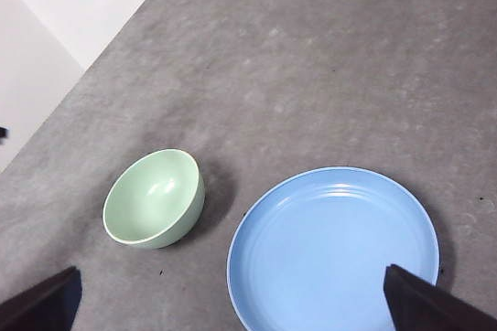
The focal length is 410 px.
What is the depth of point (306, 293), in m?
0.40
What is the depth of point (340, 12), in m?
0.62
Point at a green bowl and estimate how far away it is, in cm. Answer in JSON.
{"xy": [153, 206], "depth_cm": 55.8}
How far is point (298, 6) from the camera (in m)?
0.68
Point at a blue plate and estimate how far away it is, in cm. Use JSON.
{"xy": [313, 247], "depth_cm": 42.1}
